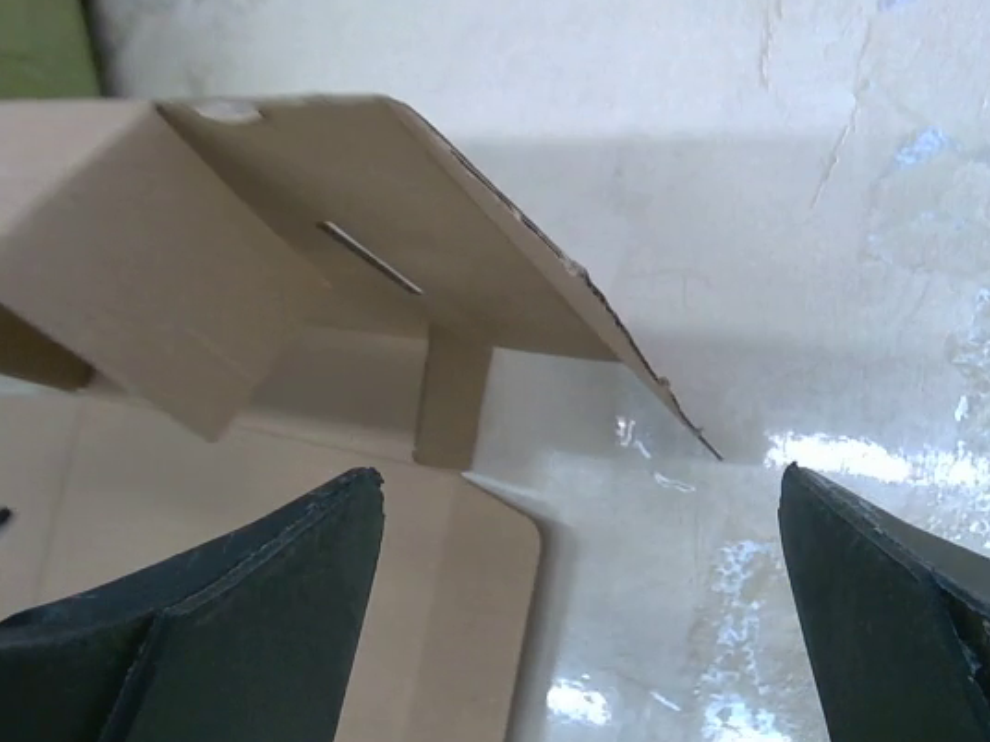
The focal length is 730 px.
Measured sideways from the fingers, the position of the cardboard at x=165, y=237 is 10.2 centimetres to the left.
In the gripper's forward direction, the gap from the tips to the cardboard at x=165, y=237 measures 6.2 centimetres.
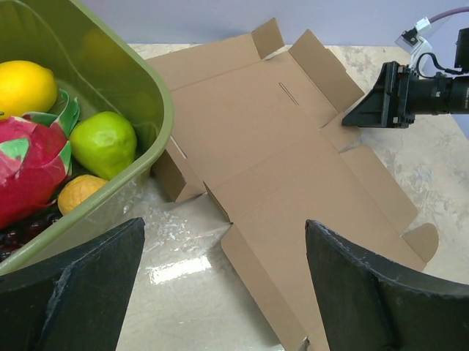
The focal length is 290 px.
Measured sideways from the fingers, the position of the bin at x=57, y=34 is 19.6 centimetres to the left.
In the gripper's forward direction, the gap from the tips to the cardboard at x=261, y=140 measures 29.2 centimetres.
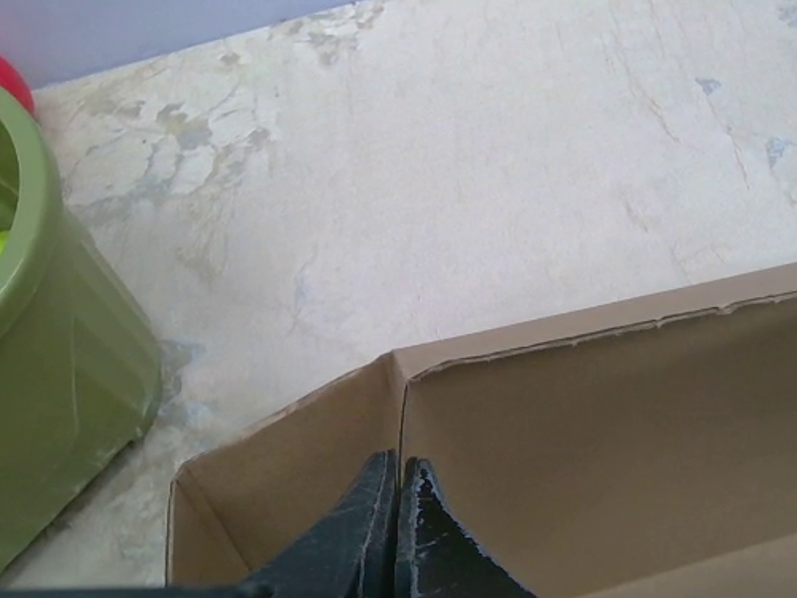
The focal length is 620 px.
Measured sideways from the fingers, the position of the cardboard at x=718, y=439 is 12.5 centimetres to the right.
In the gripper's forward direction, the gap from the tips to the bin at x=38, y=380 measures 7.2 centimetres.
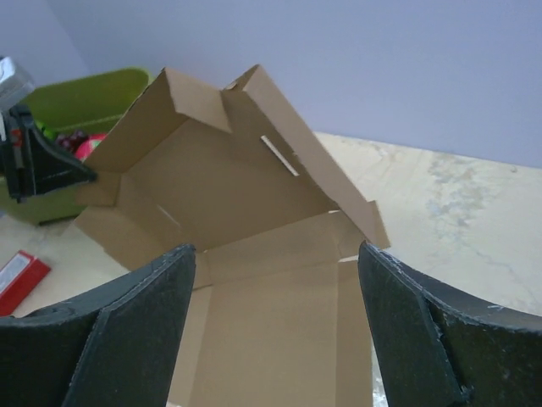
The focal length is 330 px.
Measured sideways from the fingers, the position of the cardboard at x=213, y=169 is 7.6 centimetres to the left.
In the gripper's forward direction, the gap from the tips to the cardboard at x=213, y=169 measures 21.2 centimetres.
